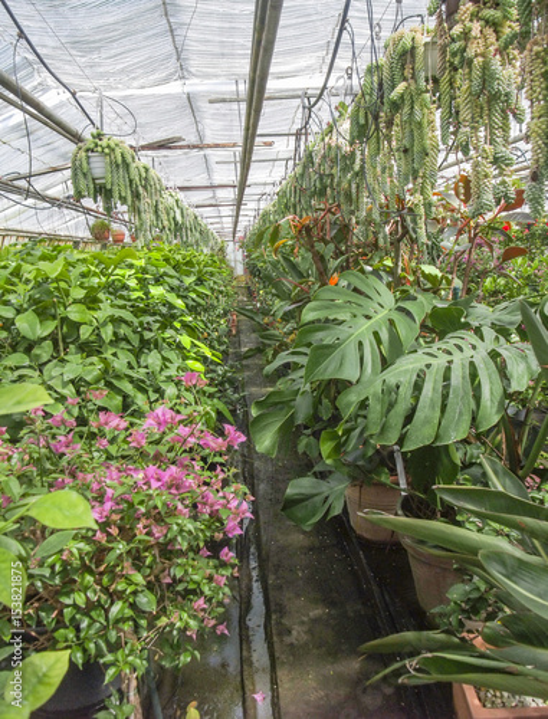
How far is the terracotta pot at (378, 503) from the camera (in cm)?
206.4
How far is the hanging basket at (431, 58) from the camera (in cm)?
168.9
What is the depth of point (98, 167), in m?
3.674
